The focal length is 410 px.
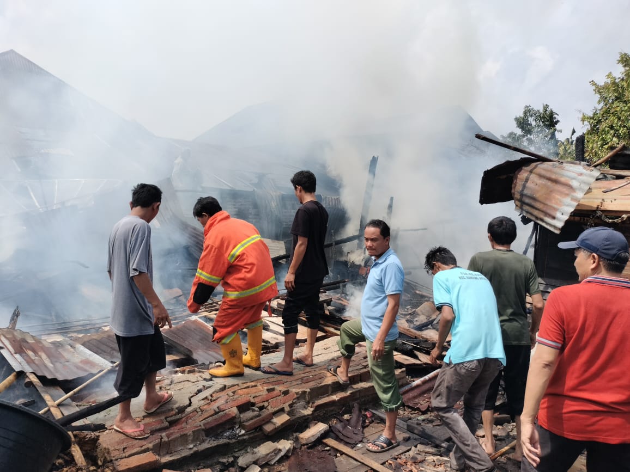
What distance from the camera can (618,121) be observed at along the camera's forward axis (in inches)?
442

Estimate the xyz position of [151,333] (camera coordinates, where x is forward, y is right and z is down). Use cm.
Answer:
(310, -123, 74)

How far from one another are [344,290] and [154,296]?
27.7 feet

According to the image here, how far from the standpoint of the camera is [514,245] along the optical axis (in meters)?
16.2

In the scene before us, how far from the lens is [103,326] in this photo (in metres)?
7.38

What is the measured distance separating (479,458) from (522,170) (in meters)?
4.68

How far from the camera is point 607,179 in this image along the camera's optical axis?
595 centimetres

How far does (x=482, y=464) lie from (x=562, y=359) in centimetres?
150

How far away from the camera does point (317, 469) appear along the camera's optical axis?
10.6ft

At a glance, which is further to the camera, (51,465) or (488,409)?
(488,409)

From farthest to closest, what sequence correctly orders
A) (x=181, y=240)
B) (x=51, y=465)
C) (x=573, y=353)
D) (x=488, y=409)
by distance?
(x=181, y=240) → (x=488, y=409) → (x=51, y=465) → (x=573, y=353)

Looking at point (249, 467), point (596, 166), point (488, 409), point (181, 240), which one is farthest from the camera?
point (181, 240)

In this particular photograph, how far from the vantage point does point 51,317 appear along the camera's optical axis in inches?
325

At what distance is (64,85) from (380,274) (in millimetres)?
13830

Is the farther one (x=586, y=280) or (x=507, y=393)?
(x=507, y=393)

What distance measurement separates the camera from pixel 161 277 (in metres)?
10.4

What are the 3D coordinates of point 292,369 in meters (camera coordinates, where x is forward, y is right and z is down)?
(4.25, -0.23, 1.38)

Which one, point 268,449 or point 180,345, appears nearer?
point 268,449

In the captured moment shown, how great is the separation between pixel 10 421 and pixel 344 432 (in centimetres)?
260

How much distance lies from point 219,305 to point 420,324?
4206 millimetres

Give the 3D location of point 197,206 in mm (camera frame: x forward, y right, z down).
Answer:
(3959, -1133, -288)

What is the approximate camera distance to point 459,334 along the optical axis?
3162 millimetres

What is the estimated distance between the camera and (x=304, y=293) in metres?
4.18
